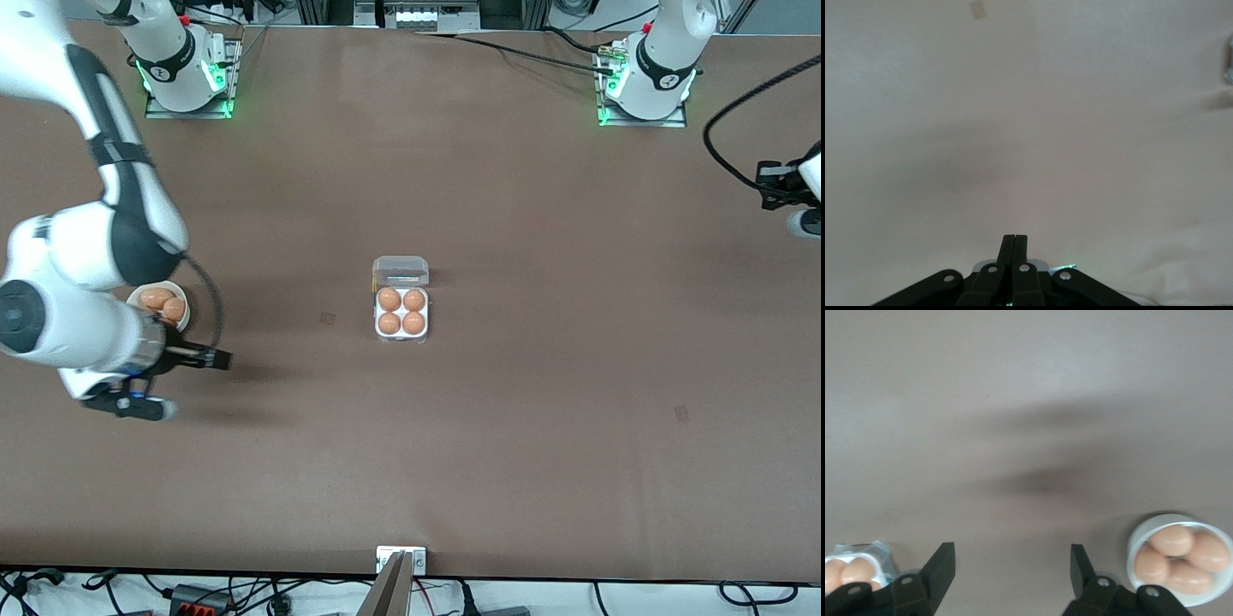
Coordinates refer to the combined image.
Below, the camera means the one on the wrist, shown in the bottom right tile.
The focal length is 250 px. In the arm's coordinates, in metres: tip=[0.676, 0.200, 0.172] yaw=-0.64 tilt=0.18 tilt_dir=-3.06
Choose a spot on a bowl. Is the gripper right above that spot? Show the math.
Bowl: pixel (1144, 533)
Going straight down, the gripper lands at: (1038, 477)
Offset right in the picture: about 0.132 m
Offset up in the picture: about -0.058 m
Picture right, in the arm's axes = (cos(yaw), sin(yaw)) = (cos(-0.64), sin(-0.64)) = (0.802, -0.597)
Picture up, in the arm's axes = (-sin(yaw), cos(yaw)) = (0.597, 0.802)
Move = offset right * picture right + offset up * picture up = 0.132 * (0.802, -0.597) + (-0.058) * (0.597, 0.802) = (0.071, -0.125) m
Goal = tip + move = (0.676, 0.200) + (0.071, -0.125) = (0.747, 0.075) m
Distance to move = sqrt(0.071^2 + (-0.125)^2) = 0.144 m
Lined up (within 0.02 m)? 0.144 >= 0.02, so no
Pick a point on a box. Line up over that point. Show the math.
Box: pixel (881, 555)
Going straight down, the gripper lands at: (1038, 477)
Offset right in the picture: about -0.248 m
Offset up in the picture: about -0.130 m
Picture right, in the arm's axes = (cos(yaw), sin(yaw)) = (cos(-0.64), sin(-0.64)) = (0.802, -0.597)
Picture up, in the arm's axes = (-sin(yaw), cos(yaw)) = (0.597, 0.802)
Move = offset right * picture right + offset up * picture up = -0.248 * (0.802, -0.597) + (-0.130) * (0.597, 0.802) = (-0.277, 0.044) m
Goal = tip + move = (0.676, 0.200) + (-0.277, 0.044) = (0.399, 0.244) m
Distance to move = sqrt((-0.277)^2 + 0.044^2) = 0.280 m
Lined up already (within 0.02 m)? 0.280 >= 0.02, so no
